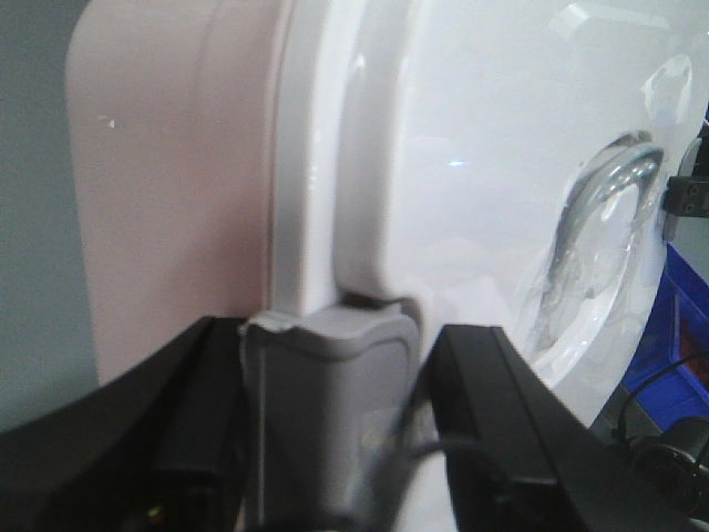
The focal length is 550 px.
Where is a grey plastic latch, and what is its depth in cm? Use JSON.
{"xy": [330, 374], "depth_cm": 9.0}
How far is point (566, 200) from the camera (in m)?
0.179
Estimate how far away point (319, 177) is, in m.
0.092
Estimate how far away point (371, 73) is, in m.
0.090
